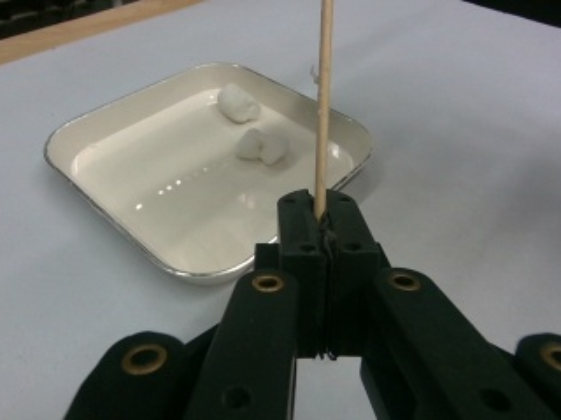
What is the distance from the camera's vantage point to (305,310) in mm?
79

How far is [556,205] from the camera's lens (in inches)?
8.90

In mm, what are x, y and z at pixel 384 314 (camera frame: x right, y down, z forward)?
(19, 19, 68)

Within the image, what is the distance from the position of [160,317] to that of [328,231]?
11.1 centimetres

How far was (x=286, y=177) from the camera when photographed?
0.229 meters

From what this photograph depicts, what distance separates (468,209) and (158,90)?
21.5 centimetres

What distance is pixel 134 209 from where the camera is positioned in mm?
207

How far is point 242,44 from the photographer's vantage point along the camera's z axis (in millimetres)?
348

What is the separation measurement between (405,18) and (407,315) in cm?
42.8

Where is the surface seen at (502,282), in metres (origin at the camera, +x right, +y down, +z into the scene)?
(0.110, 0.036, 0.188)

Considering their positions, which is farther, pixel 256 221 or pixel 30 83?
pixel 30 83

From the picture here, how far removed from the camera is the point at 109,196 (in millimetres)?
212

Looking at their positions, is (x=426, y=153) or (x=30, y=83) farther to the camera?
(x=30, y=83)

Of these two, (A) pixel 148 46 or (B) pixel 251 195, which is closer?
(B) pixel 251 195

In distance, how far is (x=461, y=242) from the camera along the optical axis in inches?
8.02

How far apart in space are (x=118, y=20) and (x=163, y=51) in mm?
128

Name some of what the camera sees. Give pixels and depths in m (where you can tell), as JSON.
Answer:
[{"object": "thin wooden skewer", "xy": [323, 105]}, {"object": "white tray", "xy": [123, 142], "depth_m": 0.244}]

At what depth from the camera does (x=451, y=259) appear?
19.6 cm
